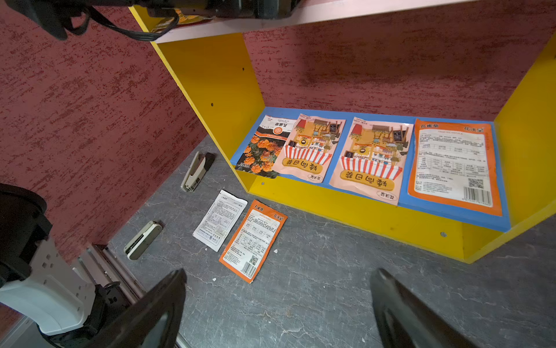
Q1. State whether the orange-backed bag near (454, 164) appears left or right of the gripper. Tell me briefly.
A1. Easy: right.

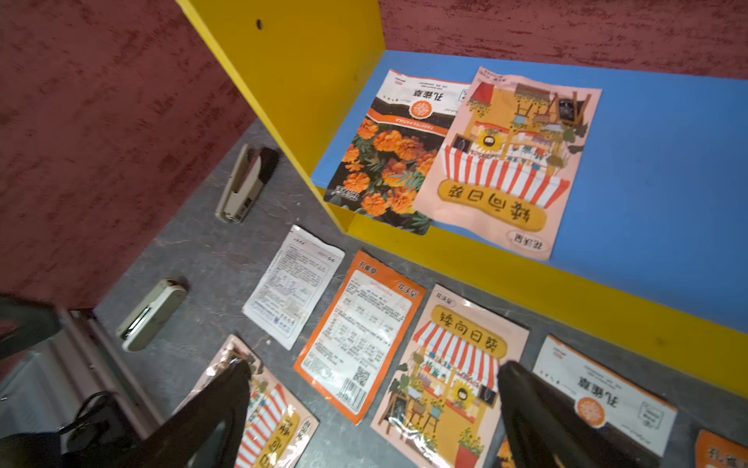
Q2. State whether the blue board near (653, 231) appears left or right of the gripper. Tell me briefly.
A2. Easy: right.

